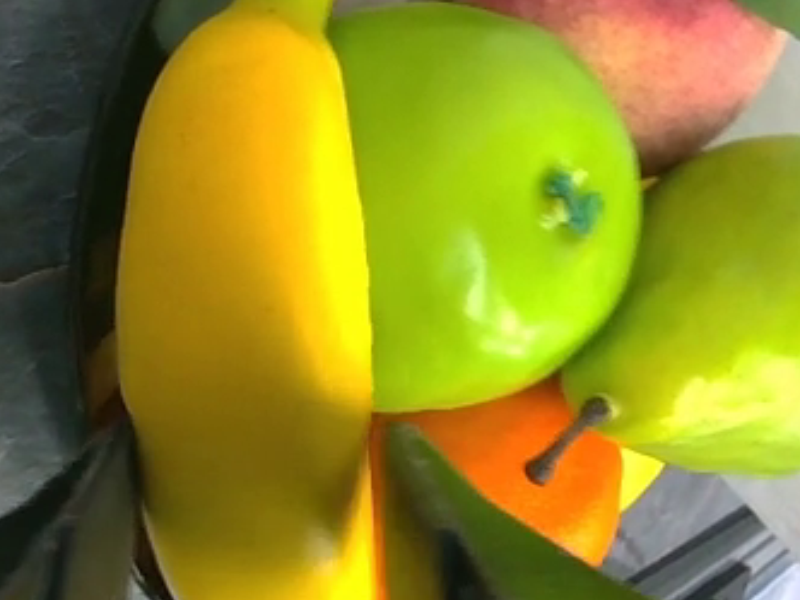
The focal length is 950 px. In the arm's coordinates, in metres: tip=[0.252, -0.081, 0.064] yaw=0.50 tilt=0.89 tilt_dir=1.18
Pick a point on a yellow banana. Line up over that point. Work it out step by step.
Yellow banana: pixel (242, 278)
Spot straight below the gripper: (258, 446)
Error right in the image: about -0.011 m
Error up in the image: about 0.034 m
Image right, in the arm's axes = (cos(yaw), sin(yaw)) = (cos(0.50), sin(0.50)) = (0.878, 0.479)
Image up, in the arm's axes = (-sin(yaw), cos(yaw)) = (-0.479, 0.878)
Move = error right * image right + error up * image up = -0.011 * (0.878, 0.479) + 0.034 * (-0.479, 0.878) = (-0.026, 0.025) m
Target = tip + move = (0.252, -0.081) + (-0.026, 0.025) = (0.226, -0.056) m
Distance to move = sqrt((-0.026)^2 + 0.025^2) = 0.036 m
Already lined up (within 0.02 m)? 0.036 >= 0.02, so no
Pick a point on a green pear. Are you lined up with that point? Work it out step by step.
Green pear: pixel (777, 324)
Spot straight below the gripper: (258, 446)
Error right in the image: about 0.087 m
Error up in the image: about 0.009 m
Image right, in the arm's axes = (cos(yaw), sin(yaw)) = (cos(0.50), sin(0.50)) = (0.878, 0.479)
Image up, in the arm's axes = (-sin(yaw), cos(yaw)) = (-0.479, 0.878)
Move = error right * image right + error up * image up = 0.087 * (0.878, 0.479) + 0.009 * (-0.479, 0.878) = (0.072, 0.050) m
Target = tip + move = (0.252, -0.081) + (0.072, 0.050) = (0.324, -0.031) m
Distance to move = sqrt(0.072^2 + 0.050^2) = 0.088 m
Lined up (within 0.02 m)? 0.088 >= 0.02, so no
